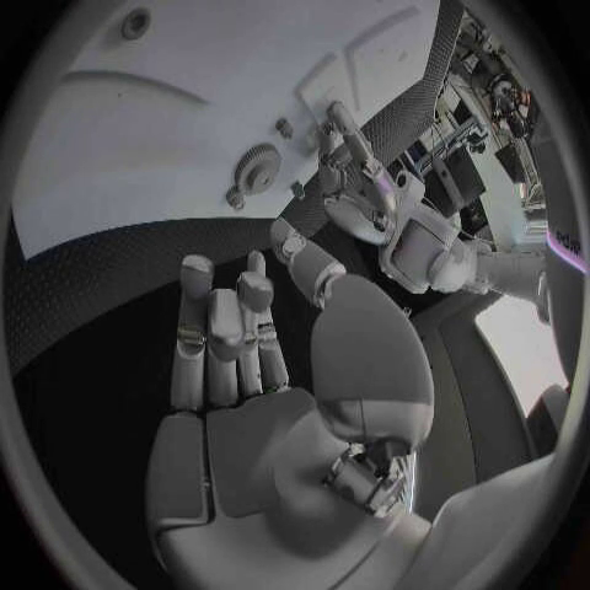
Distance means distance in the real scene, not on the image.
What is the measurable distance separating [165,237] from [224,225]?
0.314ft

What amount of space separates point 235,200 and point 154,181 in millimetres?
95

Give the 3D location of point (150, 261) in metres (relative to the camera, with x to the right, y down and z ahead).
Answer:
(-0.182, -0.034, 0.168)

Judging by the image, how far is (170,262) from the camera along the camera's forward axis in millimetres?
205

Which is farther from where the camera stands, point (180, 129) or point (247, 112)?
point (247, 112)

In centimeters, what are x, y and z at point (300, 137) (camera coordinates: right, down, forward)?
(1.3, -15.9, 17.5)

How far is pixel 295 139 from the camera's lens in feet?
0.571

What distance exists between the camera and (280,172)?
0.718 feet

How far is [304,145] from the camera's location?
0.636ft

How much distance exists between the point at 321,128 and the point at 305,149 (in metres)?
0.038

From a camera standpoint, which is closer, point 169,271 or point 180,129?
point 180,129

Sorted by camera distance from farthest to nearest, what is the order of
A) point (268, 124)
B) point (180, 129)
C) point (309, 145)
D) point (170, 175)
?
point (309, 145)
point (268, 124)
point (170, 175)
point (180, 129)

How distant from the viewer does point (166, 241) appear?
16.9 centimetres

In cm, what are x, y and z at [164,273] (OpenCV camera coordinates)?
(-19.5, -2.5, 21.1)

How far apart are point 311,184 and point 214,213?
21.6cm

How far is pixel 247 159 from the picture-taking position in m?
0.148

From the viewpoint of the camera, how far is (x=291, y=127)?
0.451 ft

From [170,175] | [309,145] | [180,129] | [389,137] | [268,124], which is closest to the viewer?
[180,129]

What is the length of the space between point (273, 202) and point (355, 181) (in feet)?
1.125

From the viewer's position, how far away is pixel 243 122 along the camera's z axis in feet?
0.377

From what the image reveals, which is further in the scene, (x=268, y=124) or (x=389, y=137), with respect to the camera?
(x=389, y=137)

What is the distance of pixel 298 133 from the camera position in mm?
167

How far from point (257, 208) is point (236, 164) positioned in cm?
10.8
